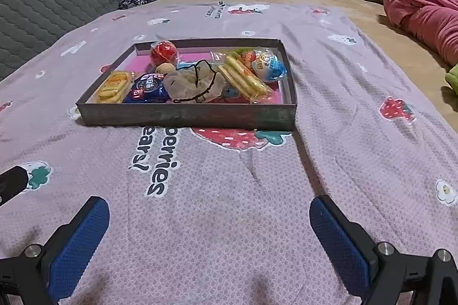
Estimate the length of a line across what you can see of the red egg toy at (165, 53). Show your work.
Real span ≈ 4.9 cm
Edges: (150, 53), (178, 53)
Apparent span = 178 - 150 = 28 px
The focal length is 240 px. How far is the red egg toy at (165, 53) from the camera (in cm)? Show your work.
Distance = focal length · real span / apparent span = 240 · 4.9 / 28 = 42.0 cm
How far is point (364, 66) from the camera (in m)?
0.393
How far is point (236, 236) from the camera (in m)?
0.173
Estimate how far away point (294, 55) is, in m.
0.434
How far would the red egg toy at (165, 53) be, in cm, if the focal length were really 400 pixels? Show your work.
Distance = focal length · real span / apparent span = 400 · 4.9 / 28 = 70.0 cm
